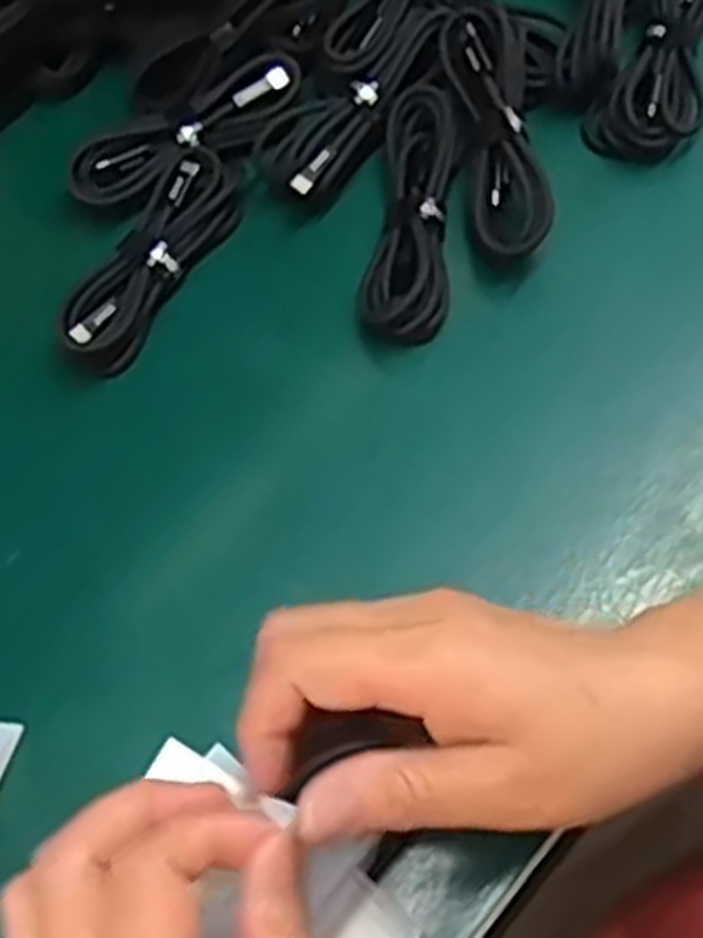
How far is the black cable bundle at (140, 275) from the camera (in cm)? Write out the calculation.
Edge pixels: (228, 162), (75, 360)
Real size ~ 10.6 cm
Size in the image = sqrt((228 - 75)**2 + (360 - 162)**2) = 250 px
Focal length ~ 1090 px
Depth = focal length * real size / size in the image = 1090 * 10.6 / 250 = 46.2 cm
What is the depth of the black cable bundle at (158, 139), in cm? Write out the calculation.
Edge pixels: (71, 194), (301, 77)
Real size ~ 11.4 cm
Size in the image = sqrt((301 - 71)**2 + (194 - 77)**2) = 258 px
Depth = focal length * real size / size in the image = 1090 * 11.4 / 258 = 48.2 cm
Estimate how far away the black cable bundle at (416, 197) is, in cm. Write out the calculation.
Edge pixels: (437, 85), (395, 344)
Real size ~ 10.9 cm
Size in the image = sqrt((437 - 395)**2 + (344 - 85)**2) = 262 px
Depth = focal length * real size / size in the image = 1090 * 10.9 / 262 = 45.3 cm
